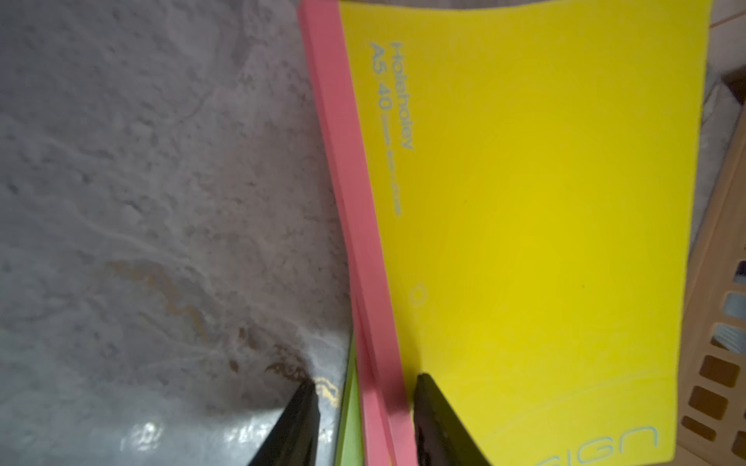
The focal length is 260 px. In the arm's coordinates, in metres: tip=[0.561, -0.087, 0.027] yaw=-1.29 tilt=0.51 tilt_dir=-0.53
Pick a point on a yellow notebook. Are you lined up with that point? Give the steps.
Yellow notebook: at (511, 125)
Spot straight below the gripper: (361, 378)
Offset right in the image ~ 0.051 m
Offset up in the image ~ 0.087 m
Image right, in the arm's axes = (cos(yaw), sin(yaw)) = (cos(-1.29), sin(-1.29)) = (0.277, -0.961)
Image up, in the arm's axes = (-sin(yaw), cos(yaw)) = (0.961, 0.277)
Move = offset right * image right + offset up * image up = 0.051 * (0.277, -0.961) + 0.087 * (0.961, 0.277) = (0.098, -0.025) m
Goal = tip + move = (0.561, -0.087) + (0.098, -0.025) = (0.659, -0.112) m
Distance to move = sqrt(0.098**2 + (-0.025)**2) = 0.101 m
Lined up (within 0.02 m)? 0.101 >= 0.02, so no
